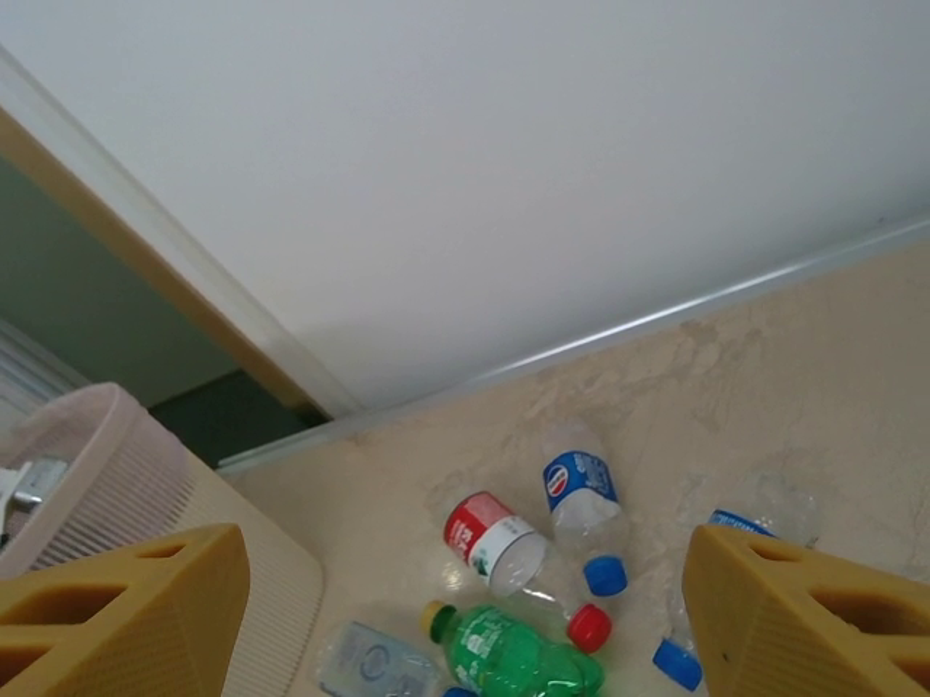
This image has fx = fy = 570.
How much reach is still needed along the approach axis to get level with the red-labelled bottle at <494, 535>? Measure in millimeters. 285 millimeters
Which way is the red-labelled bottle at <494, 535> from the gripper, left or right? right
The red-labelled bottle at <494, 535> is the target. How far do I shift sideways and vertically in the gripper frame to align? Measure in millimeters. right by 23 millimeters, down by 283 millimeters
